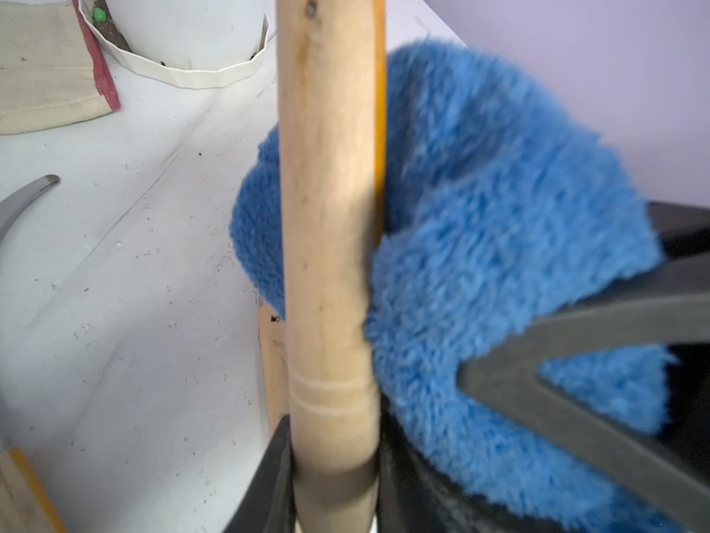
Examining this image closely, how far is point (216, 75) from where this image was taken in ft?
0.881

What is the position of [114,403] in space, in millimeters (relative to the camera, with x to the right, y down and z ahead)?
(-139, 74, 166)

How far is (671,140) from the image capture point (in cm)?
41.3

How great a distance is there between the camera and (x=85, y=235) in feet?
0.638

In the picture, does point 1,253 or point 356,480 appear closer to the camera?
point 356,480

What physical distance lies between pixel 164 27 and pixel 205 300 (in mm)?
208

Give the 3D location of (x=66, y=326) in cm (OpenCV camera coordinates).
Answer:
(-17.5, 3.4, 17.2)

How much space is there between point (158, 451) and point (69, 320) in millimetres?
92

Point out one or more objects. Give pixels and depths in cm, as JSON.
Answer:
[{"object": "small sickle", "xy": [327, 231], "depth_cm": 5.5}, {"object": "bunched blue rag", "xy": [496, 207], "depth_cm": 5.1}]

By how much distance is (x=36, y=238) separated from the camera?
0.184 meters

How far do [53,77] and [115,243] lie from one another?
140mm

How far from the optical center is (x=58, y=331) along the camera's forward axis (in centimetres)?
17.0

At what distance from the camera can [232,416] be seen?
183mm

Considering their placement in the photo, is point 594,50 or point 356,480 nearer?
point 356,480

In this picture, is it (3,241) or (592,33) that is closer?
(3,241)

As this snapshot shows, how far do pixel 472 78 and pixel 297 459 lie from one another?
0.084 meters

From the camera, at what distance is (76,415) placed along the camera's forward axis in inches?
6.25

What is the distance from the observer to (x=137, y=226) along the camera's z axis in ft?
0.683
